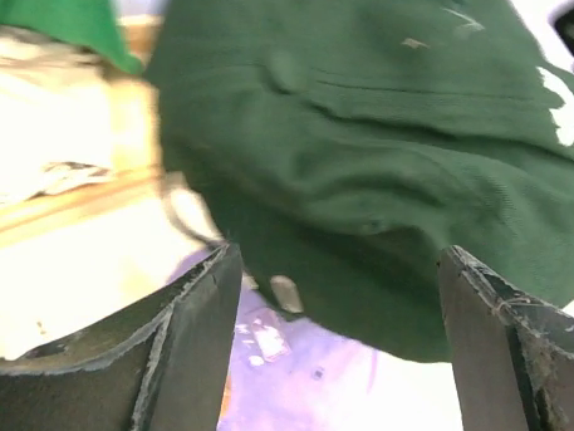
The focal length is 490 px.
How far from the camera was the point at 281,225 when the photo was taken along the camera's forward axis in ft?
0.59

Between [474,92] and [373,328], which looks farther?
[373,328]

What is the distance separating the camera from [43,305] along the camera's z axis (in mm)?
502

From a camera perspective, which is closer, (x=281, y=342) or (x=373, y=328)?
(x=373, y=328)

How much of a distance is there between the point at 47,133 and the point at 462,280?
51.2cm

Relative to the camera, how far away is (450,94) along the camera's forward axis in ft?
0.51

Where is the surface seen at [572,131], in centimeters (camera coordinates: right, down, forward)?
(10.9, -3.2, 17.5)

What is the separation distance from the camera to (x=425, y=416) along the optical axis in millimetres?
557

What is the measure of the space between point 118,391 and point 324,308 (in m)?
0.13

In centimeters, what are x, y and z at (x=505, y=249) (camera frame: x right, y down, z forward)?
(7.2, 1.1, 15.6)

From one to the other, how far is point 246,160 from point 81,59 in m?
0.51

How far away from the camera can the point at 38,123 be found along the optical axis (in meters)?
0.53

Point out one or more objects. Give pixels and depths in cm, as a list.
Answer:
- dark cap [395,120]: 15.3 cm
- lavender cap [294,383]: 30.6 cm

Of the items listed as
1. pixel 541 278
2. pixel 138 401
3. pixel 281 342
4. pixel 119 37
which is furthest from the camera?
pixel 119 37

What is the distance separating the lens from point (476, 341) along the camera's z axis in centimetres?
10.5

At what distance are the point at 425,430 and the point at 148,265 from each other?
0.36 metres

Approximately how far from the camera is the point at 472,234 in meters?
0.15

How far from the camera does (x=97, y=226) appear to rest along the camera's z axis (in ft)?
1.82
